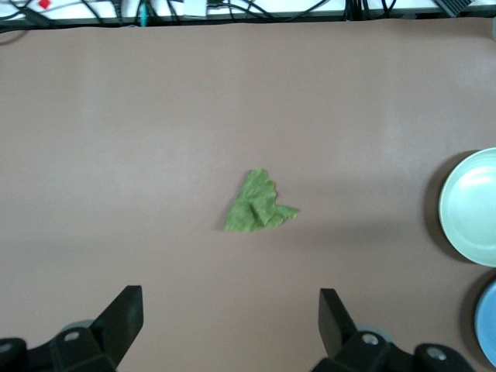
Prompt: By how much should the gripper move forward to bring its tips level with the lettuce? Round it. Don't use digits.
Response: Thirty-three centimetres

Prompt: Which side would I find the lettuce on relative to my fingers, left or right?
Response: Right

